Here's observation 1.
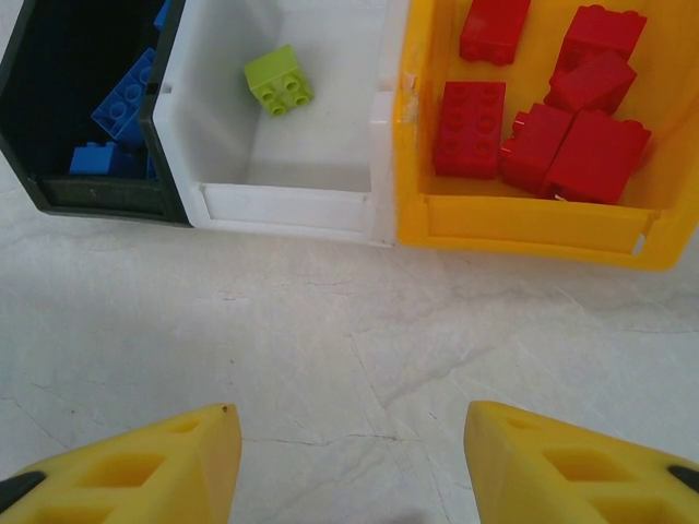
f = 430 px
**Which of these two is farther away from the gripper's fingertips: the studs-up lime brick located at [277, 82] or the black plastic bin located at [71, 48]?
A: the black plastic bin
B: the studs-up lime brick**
A

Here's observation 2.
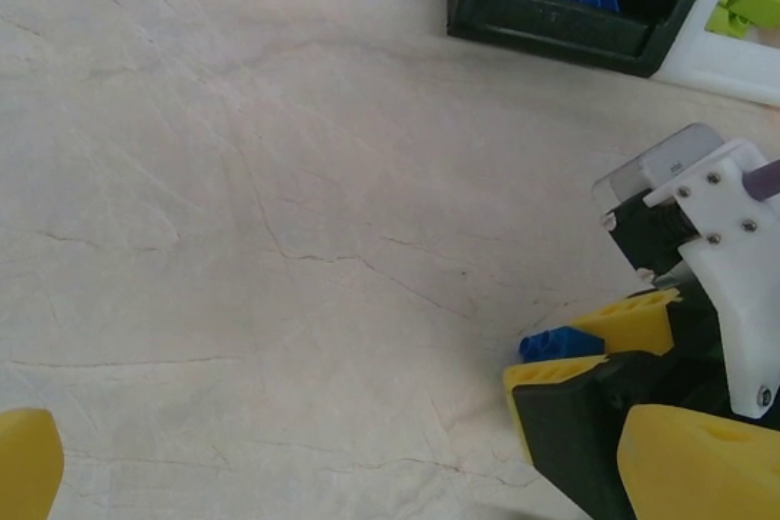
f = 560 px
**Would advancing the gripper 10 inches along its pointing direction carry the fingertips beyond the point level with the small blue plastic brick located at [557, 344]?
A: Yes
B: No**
A

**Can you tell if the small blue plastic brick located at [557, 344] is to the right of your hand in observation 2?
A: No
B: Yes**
B

